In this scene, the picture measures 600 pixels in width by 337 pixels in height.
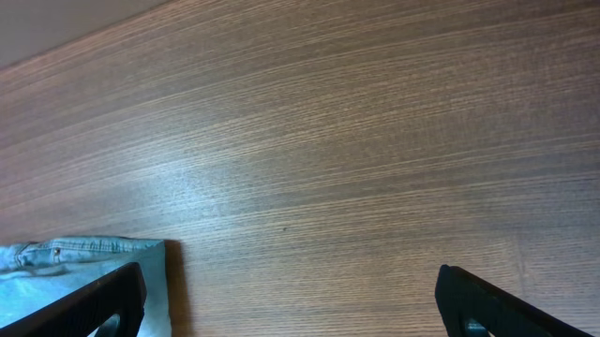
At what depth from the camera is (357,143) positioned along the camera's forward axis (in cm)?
26.9

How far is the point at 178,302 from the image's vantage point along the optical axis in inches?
12.15

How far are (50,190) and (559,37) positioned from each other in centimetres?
52.3

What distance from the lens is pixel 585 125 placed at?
8.96 inches

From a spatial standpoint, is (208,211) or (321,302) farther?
(208,211)

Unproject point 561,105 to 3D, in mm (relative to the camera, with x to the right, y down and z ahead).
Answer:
(203, -48, 232)

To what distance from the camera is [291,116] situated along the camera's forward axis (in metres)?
0.284

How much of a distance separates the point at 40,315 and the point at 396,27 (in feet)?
0.943

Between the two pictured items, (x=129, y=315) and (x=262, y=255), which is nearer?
(x=129, y=315)

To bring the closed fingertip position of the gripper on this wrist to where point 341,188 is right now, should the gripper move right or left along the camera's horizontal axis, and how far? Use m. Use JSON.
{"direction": "right", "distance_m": 0.040}

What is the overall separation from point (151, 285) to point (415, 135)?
0.282m

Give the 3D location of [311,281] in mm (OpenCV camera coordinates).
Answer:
(13, 104, 276)

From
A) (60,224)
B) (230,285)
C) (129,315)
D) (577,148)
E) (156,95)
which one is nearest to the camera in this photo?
(129,315)

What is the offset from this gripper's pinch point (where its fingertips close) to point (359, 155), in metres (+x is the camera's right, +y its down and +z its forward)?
(0.055, -0.045, 0.173)

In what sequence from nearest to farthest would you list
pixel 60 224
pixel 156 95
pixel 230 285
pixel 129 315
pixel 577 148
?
pixel 129 315
pixel 577 148
pixel 230 285
pixel 156 95
pixel 60 224

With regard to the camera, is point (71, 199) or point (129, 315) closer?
point (129, 315)

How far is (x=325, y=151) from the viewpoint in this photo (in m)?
0.275

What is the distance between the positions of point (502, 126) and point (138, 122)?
0.345m

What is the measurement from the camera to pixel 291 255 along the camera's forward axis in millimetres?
281

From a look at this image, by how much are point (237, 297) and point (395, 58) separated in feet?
0.866

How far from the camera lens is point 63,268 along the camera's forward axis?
325 millimetres

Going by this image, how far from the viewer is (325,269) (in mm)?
273

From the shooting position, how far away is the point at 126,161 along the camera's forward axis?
32.8 cm

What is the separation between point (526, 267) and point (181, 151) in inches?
12.67

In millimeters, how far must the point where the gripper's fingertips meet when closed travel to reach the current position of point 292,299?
204

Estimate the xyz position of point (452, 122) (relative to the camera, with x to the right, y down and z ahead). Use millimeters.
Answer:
(128, -37, 250)

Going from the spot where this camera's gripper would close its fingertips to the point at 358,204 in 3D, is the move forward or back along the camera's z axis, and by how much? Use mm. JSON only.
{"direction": "forward", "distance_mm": 172}
